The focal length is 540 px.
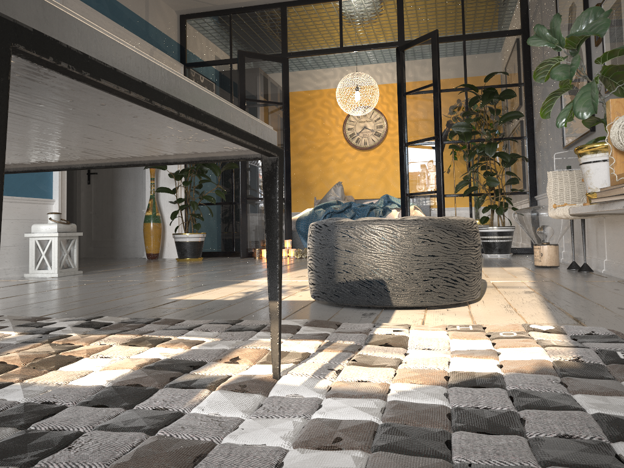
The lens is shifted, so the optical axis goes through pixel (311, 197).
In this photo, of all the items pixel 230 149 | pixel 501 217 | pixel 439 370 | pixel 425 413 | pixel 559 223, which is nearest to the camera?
pixel 425 413

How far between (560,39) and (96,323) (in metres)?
2.35

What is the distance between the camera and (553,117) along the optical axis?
468 cm

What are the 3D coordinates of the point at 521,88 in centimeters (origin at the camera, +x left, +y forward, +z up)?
(-222, 570, 115)

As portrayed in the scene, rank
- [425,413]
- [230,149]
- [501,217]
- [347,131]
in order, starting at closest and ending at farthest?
1. [425,413]
2. [230,149]
3. [501,217]
4. [347,131]

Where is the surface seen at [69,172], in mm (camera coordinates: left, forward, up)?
(3173, 7063, 320)

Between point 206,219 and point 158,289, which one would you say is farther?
point 206,219

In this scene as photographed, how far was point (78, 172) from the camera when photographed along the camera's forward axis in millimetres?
7079

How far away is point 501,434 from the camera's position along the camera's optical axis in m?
0.76

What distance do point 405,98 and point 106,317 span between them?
184 inches

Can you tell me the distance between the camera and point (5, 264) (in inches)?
153

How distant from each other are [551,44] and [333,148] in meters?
6.38

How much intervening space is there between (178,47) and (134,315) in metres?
5.22

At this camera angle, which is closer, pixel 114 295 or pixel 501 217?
pixel 114 295

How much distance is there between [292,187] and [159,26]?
3.63m

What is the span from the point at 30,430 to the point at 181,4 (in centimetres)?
627

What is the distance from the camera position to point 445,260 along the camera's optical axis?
1.99 m

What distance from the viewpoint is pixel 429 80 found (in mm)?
5597

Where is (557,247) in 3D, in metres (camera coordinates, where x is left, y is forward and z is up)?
(-1.72, 3.77, -0.35)

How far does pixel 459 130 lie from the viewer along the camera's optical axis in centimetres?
516

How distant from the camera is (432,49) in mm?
5535

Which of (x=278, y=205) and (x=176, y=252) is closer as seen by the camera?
(x=278, y=205)

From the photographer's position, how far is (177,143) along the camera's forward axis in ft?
2.99
